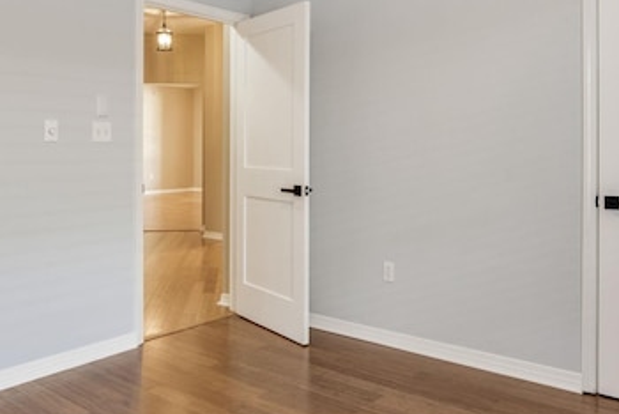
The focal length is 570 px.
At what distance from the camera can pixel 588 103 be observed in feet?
9.19

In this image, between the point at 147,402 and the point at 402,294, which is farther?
the point at 402,294

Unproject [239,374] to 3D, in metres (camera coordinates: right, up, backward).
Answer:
(-0.38, -0.90, -3.17)

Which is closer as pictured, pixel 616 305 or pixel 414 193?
pixel 616 305

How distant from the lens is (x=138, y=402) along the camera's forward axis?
2.84 meters

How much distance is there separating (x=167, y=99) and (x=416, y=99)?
9.33 m

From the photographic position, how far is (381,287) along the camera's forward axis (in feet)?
12.0

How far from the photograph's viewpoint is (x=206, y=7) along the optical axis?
382 centimetres

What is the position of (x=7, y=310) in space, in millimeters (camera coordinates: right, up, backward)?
(-1572, -531, -3005)

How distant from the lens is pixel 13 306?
303 centimetres

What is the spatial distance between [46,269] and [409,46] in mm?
2454

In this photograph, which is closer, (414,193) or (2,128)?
(2,128)

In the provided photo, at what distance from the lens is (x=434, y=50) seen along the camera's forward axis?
10.8 feet

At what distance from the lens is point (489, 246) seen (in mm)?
3176

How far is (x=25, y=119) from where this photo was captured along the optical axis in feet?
9.77

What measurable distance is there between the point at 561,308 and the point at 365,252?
1.23 meters

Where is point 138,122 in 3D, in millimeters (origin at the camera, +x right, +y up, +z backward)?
(-1061, 528, -3488)

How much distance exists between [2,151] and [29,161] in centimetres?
15

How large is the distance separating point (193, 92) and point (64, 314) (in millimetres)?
9455

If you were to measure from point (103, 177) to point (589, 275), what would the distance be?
2721 mm

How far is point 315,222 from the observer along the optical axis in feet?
13.0
